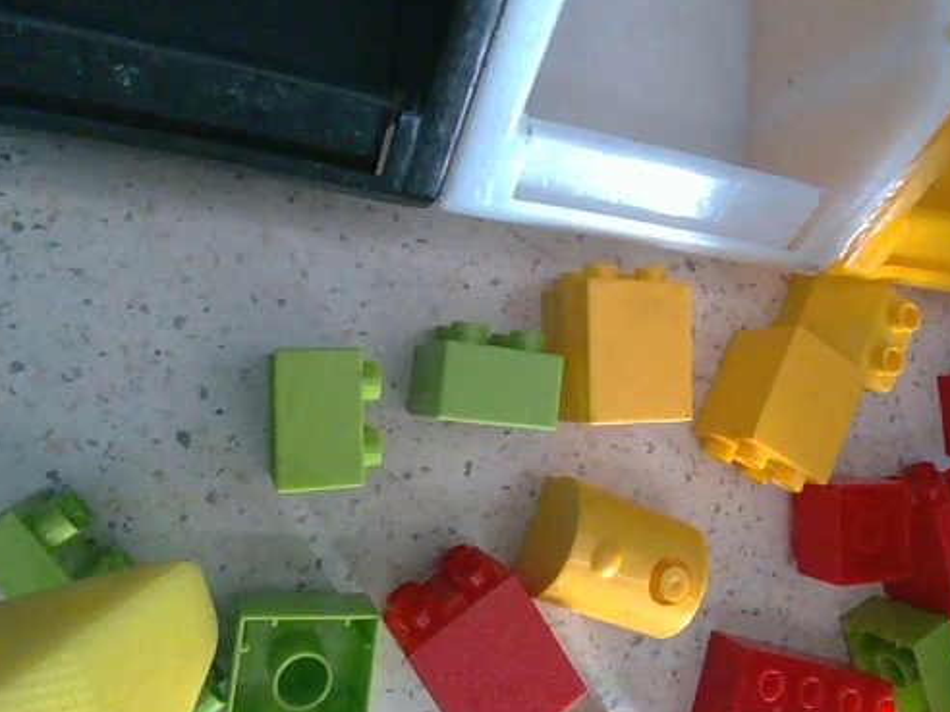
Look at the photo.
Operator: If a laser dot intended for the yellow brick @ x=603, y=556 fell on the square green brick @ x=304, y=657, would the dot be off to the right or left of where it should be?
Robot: left
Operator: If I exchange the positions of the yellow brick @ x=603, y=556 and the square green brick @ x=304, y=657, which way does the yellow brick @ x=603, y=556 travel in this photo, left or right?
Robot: left
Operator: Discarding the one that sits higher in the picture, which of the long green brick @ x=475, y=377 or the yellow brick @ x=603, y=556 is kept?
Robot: the yellow brick
